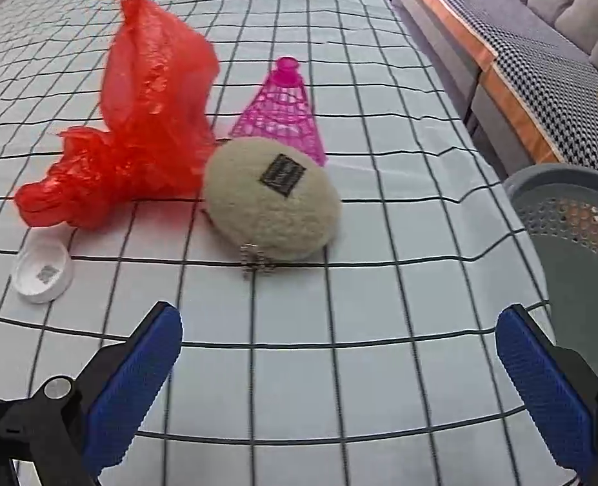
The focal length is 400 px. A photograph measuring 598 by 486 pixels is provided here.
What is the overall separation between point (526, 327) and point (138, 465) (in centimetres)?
16.2

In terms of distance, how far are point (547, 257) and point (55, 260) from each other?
1.515 ft

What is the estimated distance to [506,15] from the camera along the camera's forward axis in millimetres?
1357

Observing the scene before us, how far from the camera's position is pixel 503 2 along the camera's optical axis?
1526 millimetres

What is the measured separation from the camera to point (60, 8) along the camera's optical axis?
49.6 centimetres

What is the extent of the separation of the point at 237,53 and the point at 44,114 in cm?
20.3

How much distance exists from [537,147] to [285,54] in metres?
0.86

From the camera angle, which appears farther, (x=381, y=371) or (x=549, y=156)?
(x=549, y=156)

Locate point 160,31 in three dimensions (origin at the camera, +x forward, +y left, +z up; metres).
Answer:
(0.187, 0.080, 0.114)

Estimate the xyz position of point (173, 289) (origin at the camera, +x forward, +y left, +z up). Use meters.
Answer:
(0.202, 0.067, -0.026)

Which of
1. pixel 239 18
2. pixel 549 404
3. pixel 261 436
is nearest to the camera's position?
pixel 549 404

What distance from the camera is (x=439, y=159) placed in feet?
0.89

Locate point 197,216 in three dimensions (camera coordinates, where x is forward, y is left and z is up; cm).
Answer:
(23.3, 6.1, 1.5)

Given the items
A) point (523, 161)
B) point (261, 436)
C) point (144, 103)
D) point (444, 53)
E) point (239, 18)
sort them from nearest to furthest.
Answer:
point (261, 436)
point (144, 103)
point (239, 18)
point (523, 161)
point (444, 53)

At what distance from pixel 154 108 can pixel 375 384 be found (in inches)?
6.67

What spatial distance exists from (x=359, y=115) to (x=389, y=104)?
33 millimetres

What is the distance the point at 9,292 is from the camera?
191 millimetres

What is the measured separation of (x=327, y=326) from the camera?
0.19 meters

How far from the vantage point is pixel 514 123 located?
3.358 feet

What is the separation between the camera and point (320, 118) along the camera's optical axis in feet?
0.97

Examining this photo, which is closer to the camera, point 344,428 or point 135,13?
point 344,428

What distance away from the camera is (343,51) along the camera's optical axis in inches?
14.65

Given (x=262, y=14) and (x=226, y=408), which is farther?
(x=262, y=14)
